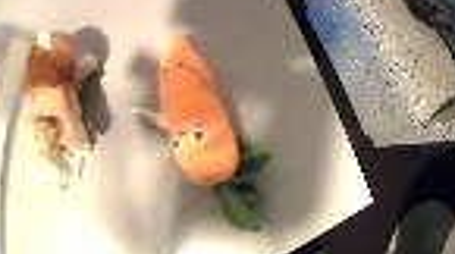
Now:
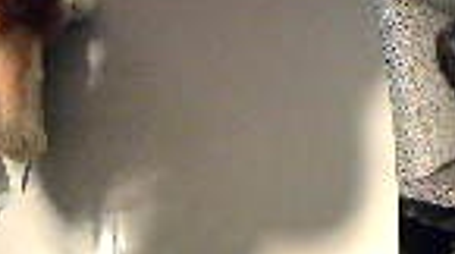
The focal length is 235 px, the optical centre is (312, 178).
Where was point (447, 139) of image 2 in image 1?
[442, 78]
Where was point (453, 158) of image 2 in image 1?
[454, 94]
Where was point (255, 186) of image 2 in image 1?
hidden
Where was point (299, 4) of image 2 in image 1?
[219, 16]
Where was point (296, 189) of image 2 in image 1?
[249, 133]
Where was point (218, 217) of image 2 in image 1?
hidden
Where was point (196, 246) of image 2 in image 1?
[191, 183]
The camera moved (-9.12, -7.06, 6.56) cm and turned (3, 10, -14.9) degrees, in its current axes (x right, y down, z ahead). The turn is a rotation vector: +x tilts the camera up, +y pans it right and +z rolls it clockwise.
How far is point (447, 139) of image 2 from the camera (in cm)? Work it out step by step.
In image 1: (442, 78)
Lens distortion: too large to triangulate
Estimated depth ≈ 83.8 cm
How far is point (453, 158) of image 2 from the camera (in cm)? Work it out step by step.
In image 1: (454, 94)
Lens distortion: too large to triangulate
Estimated depth ≈ 87.2 cm
